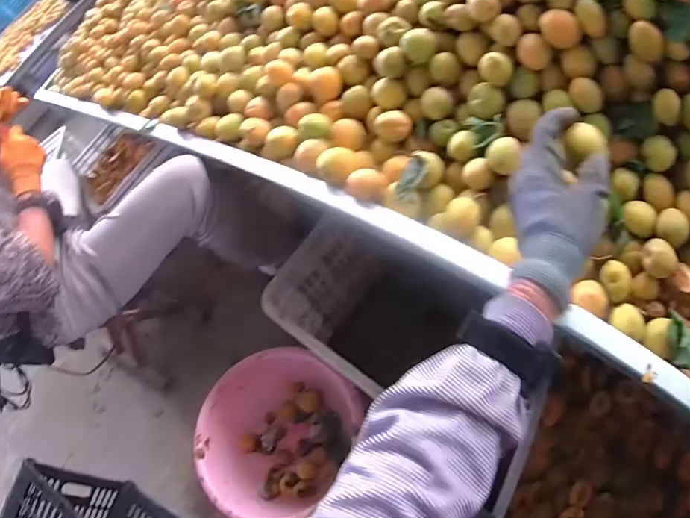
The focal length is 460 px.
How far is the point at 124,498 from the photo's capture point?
0.882m

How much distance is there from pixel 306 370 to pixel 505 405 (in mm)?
677

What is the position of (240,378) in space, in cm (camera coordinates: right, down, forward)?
(-20.6, 24.2, 88.8)

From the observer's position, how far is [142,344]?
1.114 m

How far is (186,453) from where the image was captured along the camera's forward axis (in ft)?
3.039

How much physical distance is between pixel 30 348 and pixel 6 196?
0.317 metres

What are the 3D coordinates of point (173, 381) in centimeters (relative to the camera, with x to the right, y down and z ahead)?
(-41.1, 30.0, 103.5)

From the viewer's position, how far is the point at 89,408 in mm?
1087

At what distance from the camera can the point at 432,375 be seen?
0.933 ft

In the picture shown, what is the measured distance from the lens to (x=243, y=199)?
2.835 feet

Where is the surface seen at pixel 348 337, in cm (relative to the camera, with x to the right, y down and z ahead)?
(1.0, 16.7, 98.3)

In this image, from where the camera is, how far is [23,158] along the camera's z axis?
66.9 cm

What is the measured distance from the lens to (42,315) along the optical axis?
68.2cm

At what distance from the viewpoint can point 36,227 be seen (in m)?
0.637
